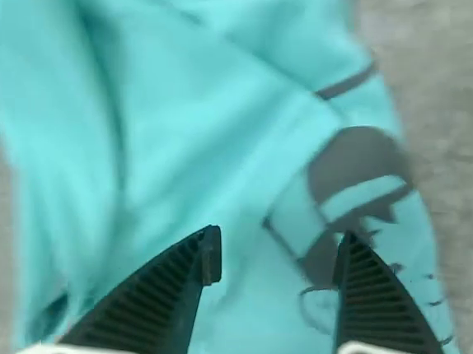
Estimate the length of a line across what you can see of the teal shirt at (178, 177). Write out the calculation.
Physical span ≈ 14.6 cm
Edges: (15, 177), (409, 177)
Span in pixels = 409 - 15 = 394 px
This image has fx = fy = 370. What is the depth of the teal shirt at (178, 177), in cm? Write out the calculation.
Depth = focal length * physical span / span in pixels = 370 * 14.6 / 394 = 13.7 cm
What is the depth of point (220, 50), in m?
0.120
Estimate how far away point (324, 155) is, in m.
0.132
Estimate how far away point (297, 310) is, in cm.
15.9
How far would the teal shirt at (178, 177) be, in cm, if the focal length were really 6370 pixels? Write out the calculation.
Depth = focal length * physical span / span in pixels = 6370 * 14.6 / 394 = 236.0 cm
